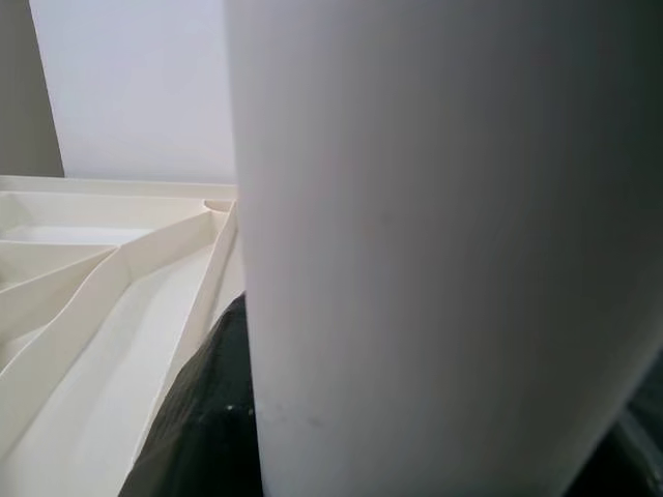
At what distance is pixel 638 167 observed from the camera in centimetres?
4.2

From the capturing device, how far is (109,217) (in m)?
0.405

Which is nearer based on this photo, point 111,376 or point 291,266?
point 291,266

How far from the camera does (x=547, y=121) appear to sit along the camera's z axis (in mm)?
42

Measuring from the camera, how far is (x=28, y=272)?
0.999 ft

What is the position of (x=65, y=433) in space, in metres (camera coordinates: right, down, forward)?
(-0.115, 0.082, 0.181)

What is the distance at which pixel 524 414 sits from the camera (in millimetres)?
55

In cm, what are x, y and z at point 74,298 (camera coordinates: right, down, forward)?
(-16.1, 3.5, 26.1)

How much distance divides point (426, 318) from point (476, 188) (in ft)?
0.054

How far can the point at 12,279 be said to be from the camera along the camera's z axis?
0.984 feet

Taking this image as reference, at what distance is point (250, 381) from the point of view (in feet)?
0.209

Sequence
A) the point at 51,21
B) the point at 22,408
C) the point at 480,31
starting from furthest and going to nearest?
the point at 51,21, the point at 22,408, the point at 480,31

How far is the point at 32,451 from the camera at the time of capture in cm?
17.1

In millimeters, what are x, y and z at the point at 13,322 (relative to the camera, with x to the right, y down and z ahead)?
(-190, 47, 250)

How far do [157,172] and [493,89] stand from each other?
0.492 meters

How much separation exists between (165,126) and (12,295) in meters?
0.263

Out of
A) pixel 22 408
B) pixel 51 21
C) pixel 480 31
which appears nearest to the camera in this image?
pixel 480 31

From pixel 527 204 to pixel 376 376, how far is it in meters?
0.028

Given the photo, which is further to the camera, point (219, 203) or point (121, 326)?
point (219, 203)

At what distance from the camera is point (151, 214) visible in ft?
1.351

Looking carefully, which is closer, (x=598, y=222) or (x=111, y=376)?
(x=598, y=222)

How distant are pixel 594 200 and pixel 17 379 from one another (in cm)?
24.9

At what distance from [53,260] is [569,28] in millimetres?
360
